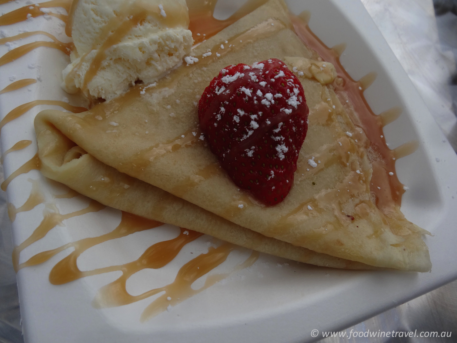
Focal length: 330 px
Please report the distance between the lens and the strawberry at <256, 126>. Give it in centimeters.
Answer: Around 8.7cm
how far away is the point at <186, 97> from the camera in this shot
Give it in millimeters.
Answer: Around 104mm
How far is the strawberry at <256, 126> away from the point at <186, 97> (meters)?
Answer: Around 0.029m
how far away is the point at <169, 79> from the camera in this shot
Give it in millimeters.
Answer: Around 105mm
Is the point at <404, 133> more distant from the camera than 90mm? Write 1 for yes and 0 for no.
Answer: 1
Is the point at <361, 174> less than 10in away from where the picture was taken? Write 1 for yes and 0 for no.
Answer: 1
